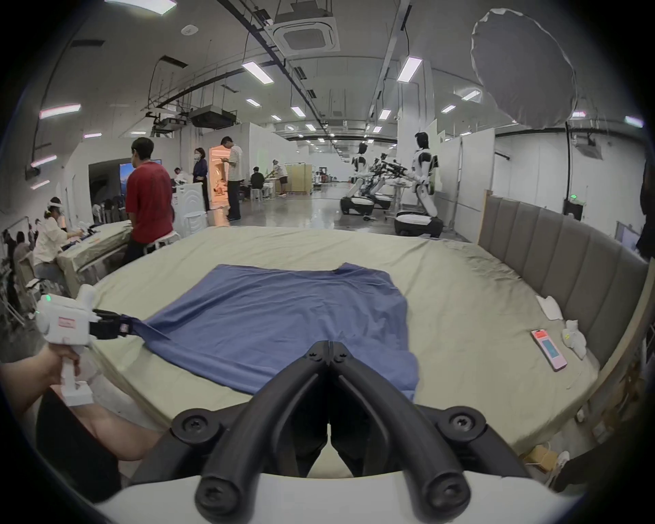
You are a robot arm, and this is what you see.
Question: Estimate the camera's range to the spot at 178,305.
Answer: 44 cm

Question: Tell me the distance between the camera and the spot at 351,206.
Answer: 394 cm

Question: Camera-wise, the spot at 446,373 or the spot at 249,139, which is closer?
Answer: the spot at 446,373

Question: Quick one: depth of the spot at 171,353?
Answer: 29 cm

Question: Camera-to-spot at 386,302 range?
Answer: 50 cm

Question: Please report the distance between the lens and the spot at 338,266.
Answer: 72 cm

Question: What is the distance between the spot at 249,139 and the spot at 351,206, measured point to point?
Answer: 515 cm

